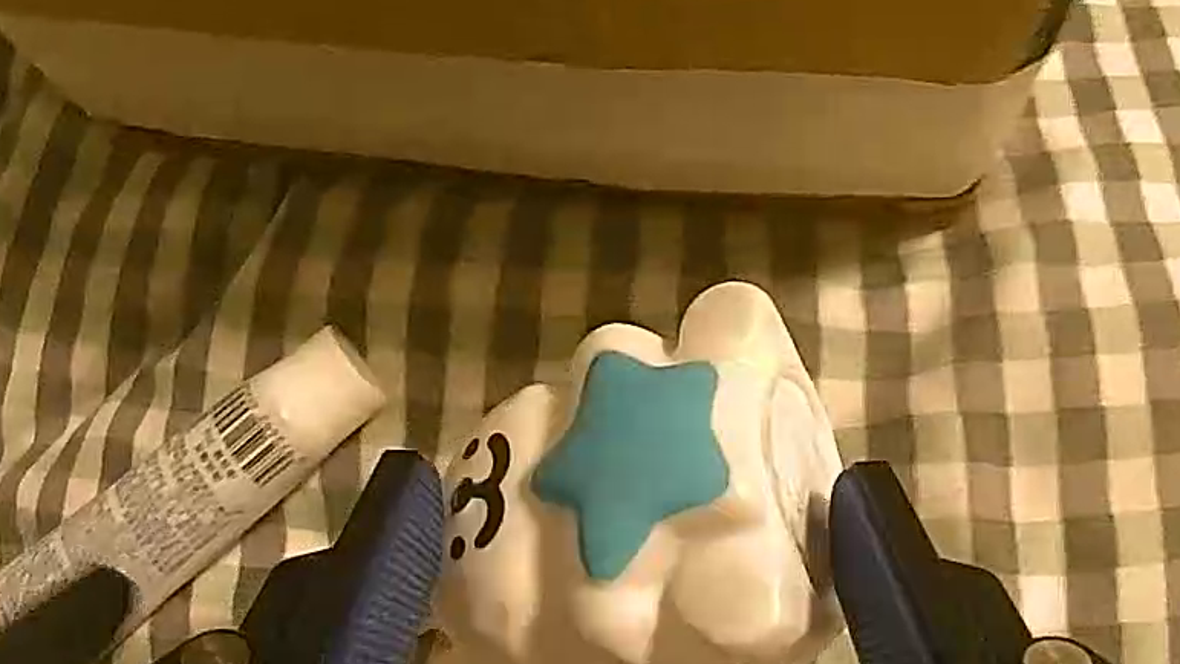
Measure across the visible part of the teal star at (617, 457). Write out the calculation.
Real span ≈ 2.4 cm
Opposite edges: (557, 504), (717, 381)
Span in pixels = √((717 - 557)² + (504 - 381)²) = 202 px
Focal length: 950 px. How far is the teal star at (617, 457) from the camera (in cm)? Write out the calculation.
Distance from the camera = focal length × real span / span in pixels = 950 × 2.4 / 202 = 11.3 cm
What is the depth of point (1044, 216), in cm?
18.4
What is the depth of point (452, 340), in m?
0.190
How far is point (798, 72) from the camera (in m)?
0.141
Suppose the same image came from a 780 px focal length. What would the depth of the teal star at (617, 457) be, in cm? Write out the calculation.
Distance from the camera = focal length × real span / span in pixels = 780 × 2.4 / 202 = 9.3 cm
